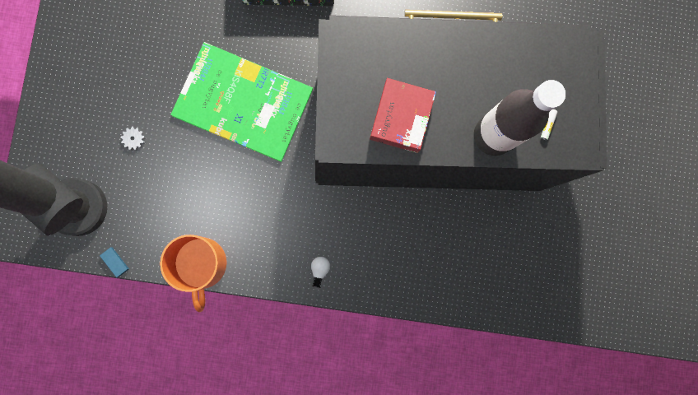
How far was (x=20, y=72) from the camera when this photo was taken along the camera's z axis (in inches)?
72.27

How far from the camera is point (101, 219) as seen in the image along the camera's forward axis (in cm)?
115.0

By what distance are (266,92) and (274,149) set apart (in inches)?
4.13

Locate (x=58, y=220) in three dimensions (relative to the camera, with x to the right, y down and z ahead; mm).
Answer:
(-443, 36, 1005)

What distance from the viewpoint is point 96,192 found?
3.731 feet

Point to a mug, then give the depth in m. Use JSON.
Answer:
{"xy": [193, 266], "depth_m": 1.163}

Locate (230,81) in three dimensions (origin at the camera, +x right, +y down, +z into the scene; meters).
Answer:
(-0.213, -0.208, 1.190)

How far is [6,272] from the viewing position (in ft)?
5.84

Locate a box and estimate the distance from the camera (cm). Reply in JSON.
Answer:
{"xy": [402, 115], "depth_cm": 90.8}

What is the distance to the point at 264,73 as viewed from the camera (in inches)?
47.02

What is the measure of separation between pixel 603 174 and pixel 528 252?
203 millimetres

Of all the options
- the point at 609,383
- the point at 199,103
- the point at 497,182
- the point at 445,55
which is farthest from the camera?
the point at 609,383

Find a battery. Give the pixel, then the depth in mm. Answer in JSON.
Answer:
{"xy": [550, 125], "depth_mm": 935}

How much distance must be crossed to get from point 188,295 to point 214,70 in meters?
0.81

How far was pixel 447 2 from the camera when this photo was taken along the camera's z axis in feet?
4.06

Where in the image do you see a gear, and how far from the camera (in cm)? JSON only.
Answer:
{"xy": [136, 141], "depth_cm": 117.2}

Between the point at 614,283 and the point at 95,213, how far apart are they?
930 mm

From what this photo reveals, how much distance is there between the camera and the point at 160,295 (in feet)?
5.89

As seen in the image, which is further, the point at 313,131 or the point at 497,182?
the point at 313,131

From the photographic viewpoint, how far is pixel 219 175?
118.5 centimetres

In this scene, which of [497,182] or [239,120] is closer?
[497,182]
